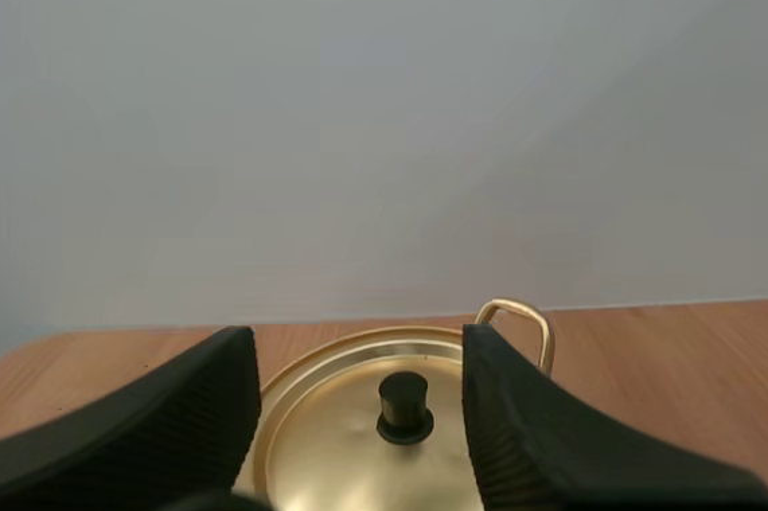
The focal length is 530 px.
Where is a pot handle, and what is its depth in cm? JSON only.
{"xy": [506, 304], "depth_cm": 31.3}
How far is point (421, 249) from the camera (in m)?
0.442
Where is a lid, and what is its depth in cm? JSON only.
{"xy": [359, 455], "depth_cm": 23.8}
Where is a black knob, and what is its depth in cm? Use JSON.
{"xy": [404, 424], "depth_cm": 24.2}
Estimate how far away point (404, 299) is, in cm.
46.1
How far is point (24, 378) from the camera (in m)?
0.410
